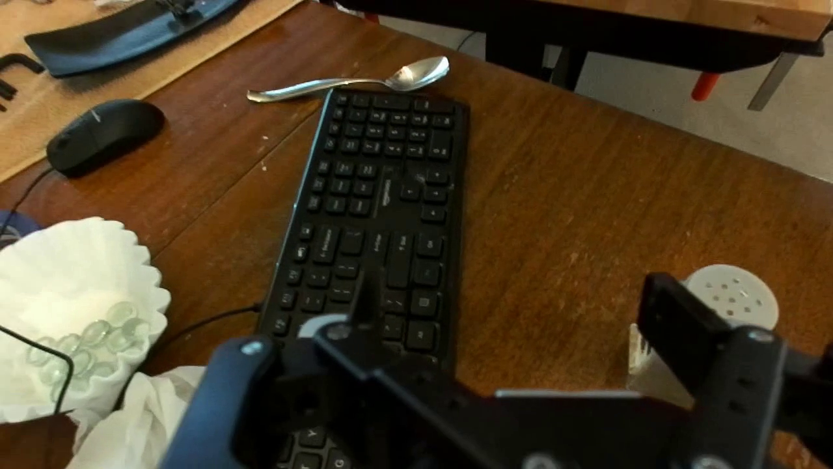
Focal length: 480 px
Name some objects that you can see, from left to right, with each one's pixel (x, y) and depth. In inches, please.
1. clear glass pebble: [35, 356]; 11.8 in
2. clear glass pebble: [55, 370]; 11.7 in
3. white scalloped bowl: [56, 281]; 13.6 in
4. clear glass pebble: [68, 344]; 13.3 in
5. clear glass pebble: [82, 359]; 11.8 in
6. clear glass pebble: [94, 335]; 13.5 in
7. clear glass pebble: [103, 369]; 11.5 in
8. black computer mouse: [110, 130]; 17.4 in
9. clear glass pebble: [116, 342]; 13.1 in
10. clear glass pebble: [120, 312]; 13.9 in
11. white tissue: [136, 436]; 11.0 in
12. clear glass pebble: [136, 329]; 12.4 in
13. black curved plastic part: [138, 29]; 21.3 in
14. black keyboard: [381, 193]; 15.2 in
15. silver spoon: [418, 75]; 18.6 in

